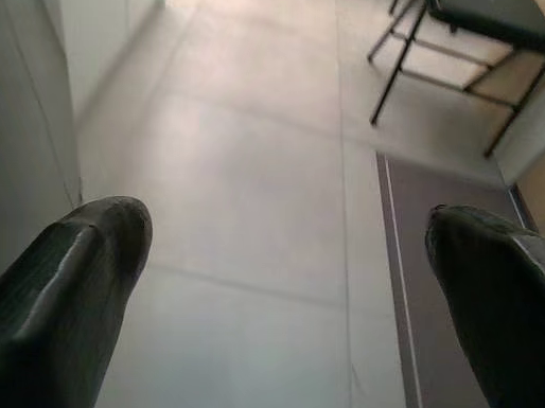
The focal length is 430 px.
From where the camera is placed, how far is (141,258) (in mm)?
95

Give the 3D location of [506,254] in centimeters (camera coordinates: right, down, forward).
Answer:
(4.0, 0.9, 7.4)

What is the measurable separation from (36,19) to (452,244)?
61.6cm

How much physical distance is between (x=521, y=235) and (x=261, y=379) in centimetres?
82.1

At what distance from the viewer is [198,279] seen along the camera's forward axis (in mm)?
903

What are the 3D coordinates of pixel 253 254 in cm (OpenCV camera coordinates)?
(-4.3, 11.5, 97.7)

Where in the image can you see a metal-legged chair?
[469, 24]

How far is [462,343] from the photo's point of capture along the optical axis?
0.292ft

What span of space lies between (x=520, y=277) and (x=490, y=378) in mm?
21

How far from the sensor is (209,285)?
0.901 metres

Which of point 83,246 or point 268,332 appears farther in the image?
point 268,332

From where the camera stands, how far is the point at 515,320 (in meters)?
0.071

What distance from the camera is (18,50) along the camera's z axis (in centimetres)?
51.2

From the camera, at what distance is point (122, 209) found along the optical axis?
0.086 metres

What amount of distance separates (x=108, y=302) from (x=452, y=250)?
7.0 centimetres

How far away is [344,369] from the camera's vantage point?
0.879m

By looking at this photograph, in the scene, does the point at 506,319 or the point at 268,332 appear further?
the point at 268,332
